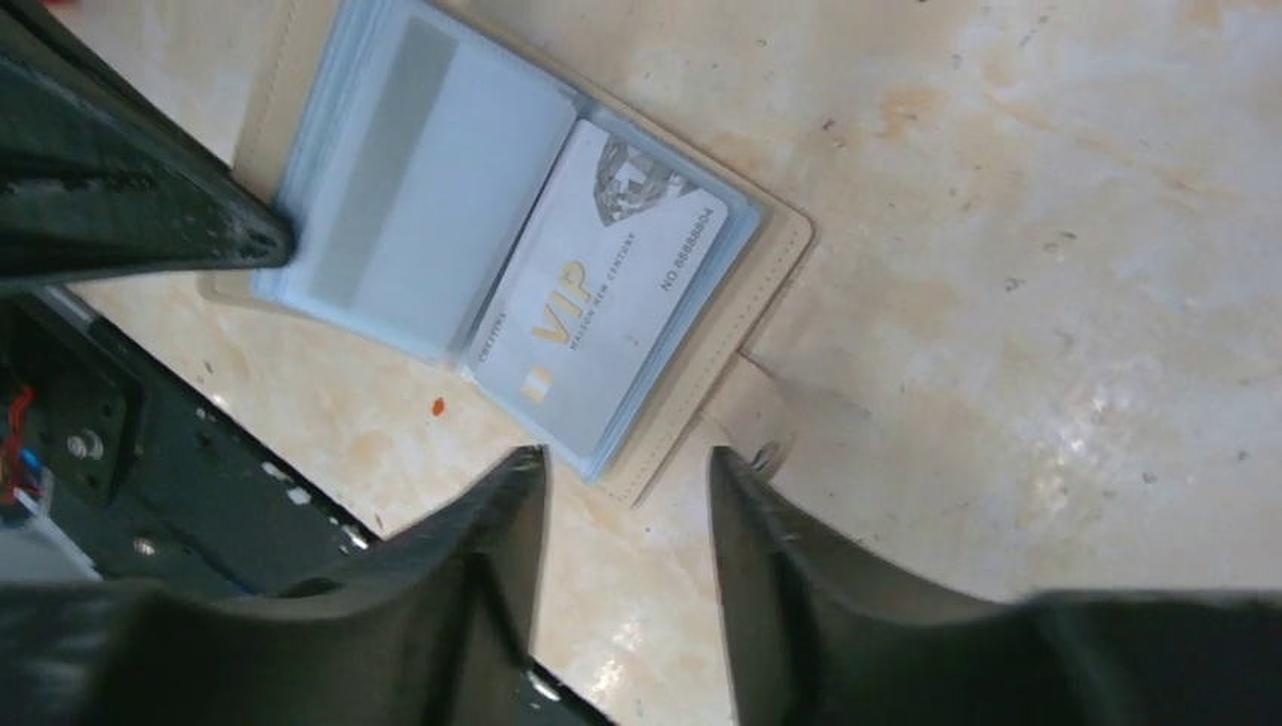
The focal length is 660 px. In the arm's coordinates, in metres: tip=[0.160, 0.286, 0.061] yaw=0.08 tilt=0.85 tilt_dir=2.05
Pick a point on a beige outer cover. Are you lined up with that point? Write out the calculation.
Beige outer cover: pixel (746, 404)
Spot straight below the gripper: (694, 420)
Gap right in the picture ≈ 0.017 m
Gap up in the picture ≈ 0.006 m
Picture right, in the arm's axes = (cos(yaw), sin(yaw)) = (cos(0.08), sin(0.08)) = (0.997, 0.080)
Picture up, in the arm's axes = (-sin(yaw), cos(yaw)) = (-0.080, 0.997)
Move = gap right × picture right + gap up × picture up = 0.017 × (0.997, 0.080) + 0.006 × (-0.080, 0.997) = (0.016, 0.007) m
Goal = tip + move = (0.160, 0.286) + (0.016, 0.007) = (0.176, 0.293) m
Distance to move = √(0.016² + 0.007²) = 0.017 m
Lined up (within 0.02 m)? 0.017 < 0.02, so yes
